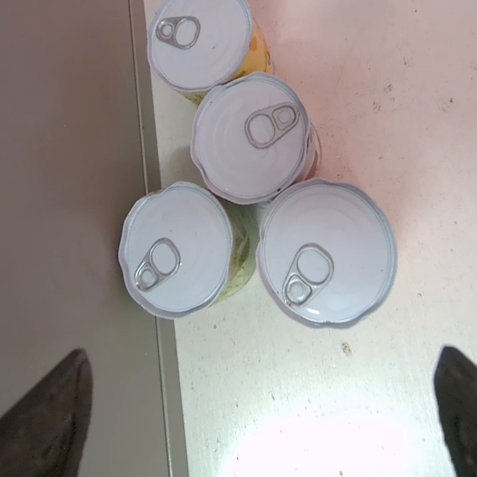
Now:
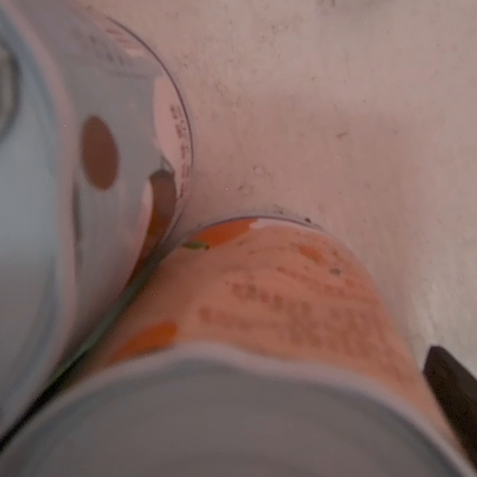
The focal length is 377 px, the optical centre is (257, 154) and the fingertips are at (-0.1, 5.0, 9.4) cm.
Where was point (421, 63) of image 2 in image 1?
[413, 133]
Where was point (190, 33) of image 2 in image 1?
[324, 116]
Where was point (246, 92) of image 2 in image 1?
[343, 139]
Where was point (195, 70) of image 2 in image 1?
[324, 129]
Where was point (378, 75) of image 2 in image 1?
[396, 136]
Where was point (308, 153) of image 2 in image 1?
[366, 163]
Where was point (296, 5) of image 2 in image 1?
[365, 109]
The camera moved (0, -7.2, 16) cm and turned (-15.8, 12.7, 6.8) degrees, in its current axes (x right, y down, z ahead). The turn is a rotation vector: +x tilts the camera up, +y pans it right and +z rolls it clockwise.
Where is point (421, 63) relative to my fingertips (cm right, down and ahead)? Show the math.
Match in image 1: (413, 133)
Lens distortion: small
Corrected for the turn = (413, 133) rotated by (15.8, -12.7, -6.8) degrees = (318, 15)
Shift in x = 318 - 421 = -103 px
Pixels from centre = 318 - 257 = 61 px
Depth = (focal length * move right - pixels from centre * move ahead) / shift = (377 * 0 - 61 * 16) / (-103) = (0 - 976) / (-103) = -976 / (-103) = 9.5 cm
Right of the camera ≈ 4.2 cm
Down from the camera ≈ -2.1 cm
From the fingertips = (right, down, depth) - fingertips = (4.2, -2.1, 9.5) - (-0.1, 5.0, 9.4) = (4.3, -7.1, 0.1) cm
Would closing now pinch that exact spot? no
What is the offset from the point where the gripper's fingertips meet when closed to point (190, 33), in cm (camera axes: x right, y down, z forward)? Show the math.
Match in image 1: (324, 116)
Lens distortion: small, but non-square pixels can throw off triangulation
Depth by eye ≈ 10.3 cm
Right of the camera ≈ -1.8 cm
Down from the camera ≈ -3.1 cm
From the fingertips = (right, down, depth) - fingertips = (-1.8, -3.1, 10.3) - (-0.1, 5.0, 9.4) = (-1.7, -8.1, 0.9) cm
Would closing now pinch that exact spot? no
